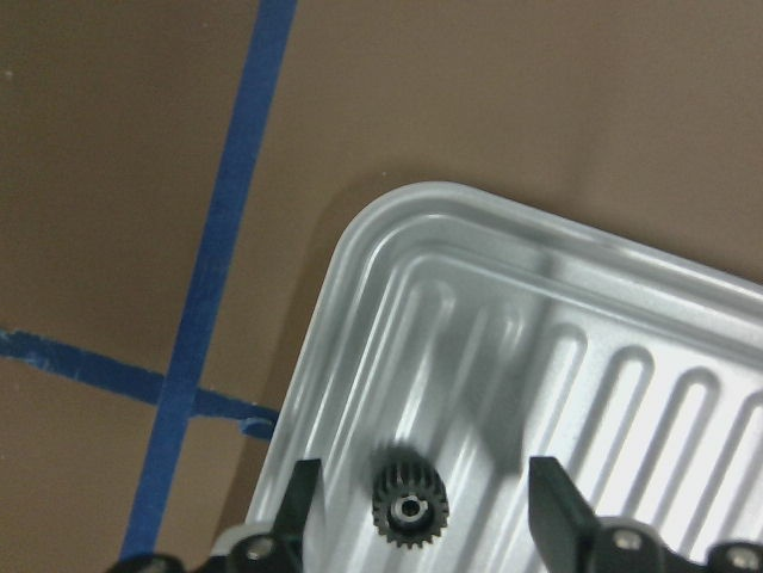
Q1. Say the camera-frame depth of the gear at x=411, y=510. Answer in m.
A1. approx. 0.157 m

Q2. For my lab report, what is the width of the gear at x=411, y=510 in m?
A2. approx. 0.021 m

